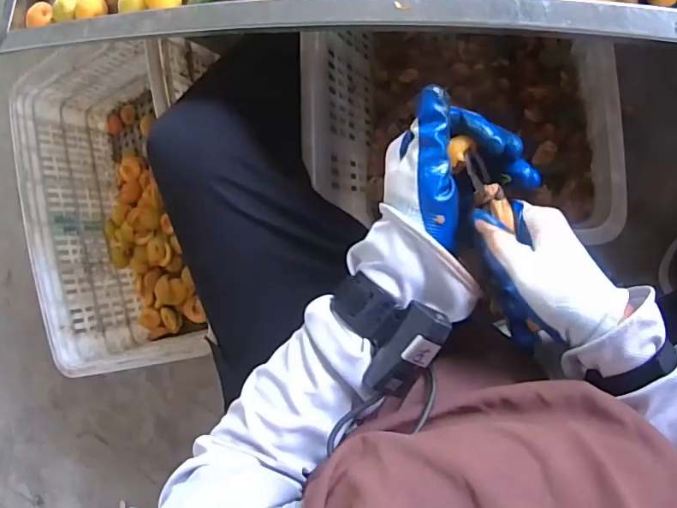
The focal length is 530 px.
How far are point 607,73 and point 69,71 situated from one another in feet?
2.717

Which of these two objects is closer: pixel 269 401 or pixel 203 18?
pixel 269 401

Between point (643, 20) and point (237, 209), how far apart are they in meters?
0.362

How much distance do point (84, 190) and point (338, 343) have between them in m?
0.738

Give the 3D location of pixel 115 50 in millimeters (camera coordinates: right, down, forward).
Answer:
(-388, -338, 797)

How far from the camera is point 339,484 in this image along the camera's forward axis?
11.18 inches

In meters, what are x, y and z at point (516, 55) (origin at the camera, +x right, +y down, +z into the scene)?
(0.267, -0.290, 0.709)

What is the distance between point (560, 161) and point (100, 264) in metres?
0.793

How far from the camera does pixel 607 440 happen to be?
27.4 cm

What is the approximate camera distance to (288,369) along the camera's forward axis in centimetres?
38.9

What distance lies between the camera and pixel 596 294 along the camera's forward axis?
1.086 ft

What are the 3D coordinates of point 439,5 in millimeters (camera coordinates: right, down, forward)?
(76, -183, 355)

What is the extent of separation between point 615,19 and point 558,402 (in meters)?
0.275

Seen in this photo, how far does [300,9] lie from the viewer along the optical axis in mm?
398

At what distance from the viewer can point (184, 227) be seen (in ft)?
1.515

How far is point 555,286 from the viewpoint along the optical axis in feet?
1.103

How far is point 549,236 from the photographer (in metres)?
0.348

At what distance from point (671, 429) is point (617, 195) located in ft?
0.896

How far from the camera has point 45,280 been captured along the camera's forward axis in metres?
0.782
